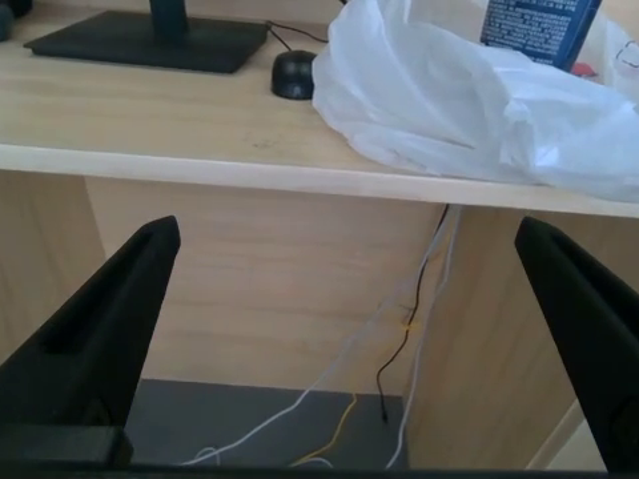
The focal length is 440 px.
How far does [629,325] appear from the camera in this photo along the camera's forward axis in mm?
92

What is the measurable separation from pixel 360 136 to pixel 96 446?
0.892ft

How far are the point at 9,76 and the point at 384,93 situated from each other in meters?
0.350

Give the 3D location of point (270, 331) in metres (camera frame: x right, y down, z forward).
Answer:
(-0.116, 0.216, 1.002)

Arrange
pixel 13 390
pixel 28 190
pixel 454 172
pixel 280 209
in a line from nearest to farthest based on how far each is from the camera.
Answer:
pixel 13 390
pixel 454 172
pixel 28 190
pixel 280 209

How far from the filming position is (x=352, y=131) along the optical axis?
1.029ft

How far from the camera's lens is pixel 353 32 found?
31.0 cm

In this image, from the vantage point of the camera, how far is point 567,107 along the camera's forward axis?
19.7cm

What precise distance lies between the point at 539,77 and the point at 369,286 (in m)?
0.723

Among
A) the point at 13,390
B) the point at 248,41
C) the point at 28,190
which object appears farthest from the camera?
the point at 28,190

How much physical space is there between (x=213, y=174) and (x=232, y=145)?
0.093 ft

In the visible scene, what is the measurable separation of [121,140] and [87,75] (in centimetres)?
14.9

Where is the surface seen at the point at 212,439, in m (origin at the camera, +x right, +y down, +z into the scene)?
(-0.256, 0.475, 1.013)

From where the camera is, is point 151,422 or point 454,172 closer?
point 454,172

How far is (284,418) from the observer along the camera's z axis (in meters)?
1.052

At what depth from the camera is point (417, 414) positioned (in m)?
0.976

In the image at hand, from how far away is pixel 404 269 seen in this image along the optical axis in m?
0.865

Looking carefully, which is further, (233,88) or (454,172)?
(233,88)

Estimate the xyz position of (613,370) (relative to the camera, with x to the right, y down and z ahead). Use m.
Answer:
(0.059, 0.026, 0.087)

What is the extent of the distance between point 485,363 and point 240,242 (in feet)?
1.589

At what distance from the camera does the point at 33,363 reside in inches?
2.94

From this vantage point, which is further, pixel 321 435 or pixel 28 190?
pixel 321 435

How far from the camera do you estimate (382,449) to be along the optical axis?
1.018 m
